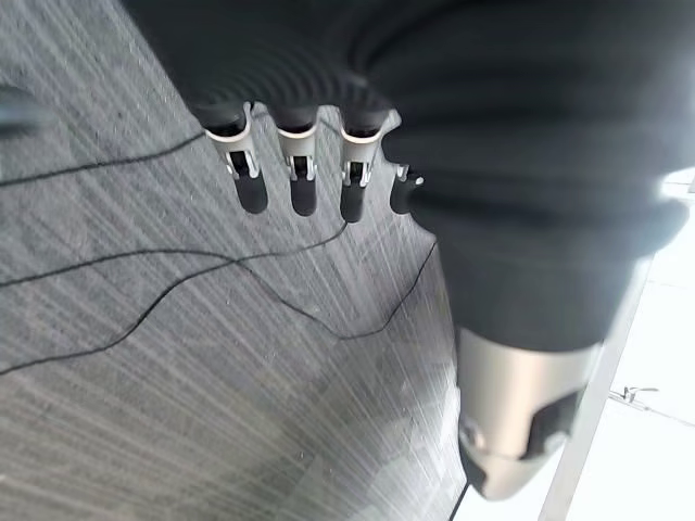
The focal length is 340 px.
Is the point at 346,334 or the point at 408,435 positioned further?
the point at 408,435

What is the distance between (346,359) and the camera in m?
1.29

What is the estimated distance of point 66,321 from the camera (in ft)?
2.01

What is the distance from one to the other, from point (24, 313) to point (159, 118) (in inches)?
16.05

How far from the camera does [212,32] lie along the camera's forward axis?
0.205ft

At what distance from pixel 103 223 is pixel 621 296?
756 mm

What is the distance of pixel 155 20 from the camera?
0.203ft

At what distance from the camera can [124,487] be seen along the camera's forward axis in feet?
2.52

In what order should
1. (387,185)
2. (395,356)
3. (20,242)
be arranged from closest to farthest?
(20,242) < (387,185) < (395,356)

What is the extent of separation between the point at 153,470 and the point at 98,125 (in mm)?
756

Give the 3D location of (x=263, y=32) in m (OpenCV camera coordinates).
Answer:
(-0.016, -0.044, 0.061)

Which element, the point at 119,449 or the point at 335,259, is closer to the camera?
the point at 119,449

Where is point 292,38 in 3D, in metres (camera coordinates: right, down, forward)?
(-0.011, -0.043, 0.061)

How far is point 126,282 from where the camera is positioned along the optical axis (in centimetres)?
66.9

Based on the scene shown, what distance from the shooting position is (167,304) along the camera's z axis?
73.8cm

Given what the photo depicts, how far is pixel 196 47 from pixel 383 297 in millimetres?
1329

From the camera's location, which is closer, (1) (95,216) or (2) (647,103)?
(2) (647,103)

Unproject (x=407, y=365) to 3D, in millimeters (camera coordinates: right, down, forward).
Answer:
(272, 432, 1703)

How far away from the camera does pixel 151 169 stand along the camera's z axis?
0.65 m

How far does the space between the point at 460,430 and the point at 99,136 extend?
0.73 m

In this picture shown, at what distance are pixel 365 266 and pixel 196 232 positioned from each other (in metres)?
0.63

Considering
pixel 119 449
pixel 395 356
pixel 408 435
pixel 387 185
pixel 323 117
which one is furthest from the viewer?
pixel 408 435

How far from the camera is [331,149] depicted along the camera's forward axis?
3.174 feet
